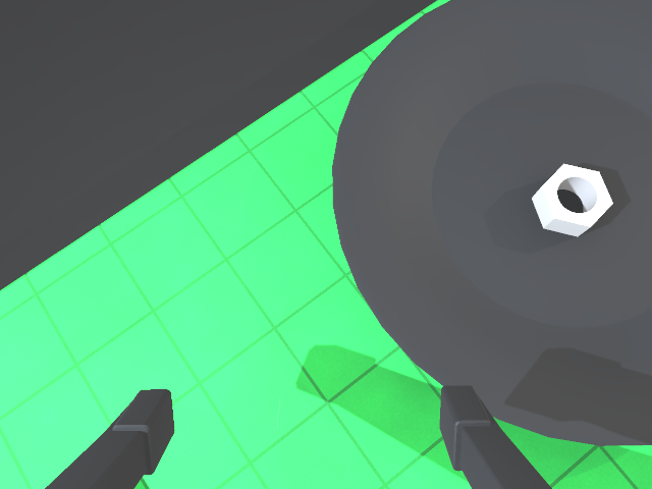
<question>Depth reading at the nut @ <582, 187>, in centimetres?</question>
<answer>approximately 21.8 cm</answer>
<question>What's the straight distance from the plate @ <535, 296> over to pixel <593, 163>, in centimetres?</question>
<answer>approximately 7.0 cm</answer>
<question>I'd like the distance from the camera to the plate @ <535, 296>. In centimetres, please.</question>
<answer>approximately 21.3 cm</answer>
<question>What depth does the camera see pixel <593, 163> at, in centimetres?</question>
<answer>approximately 22.8 cm</answer>
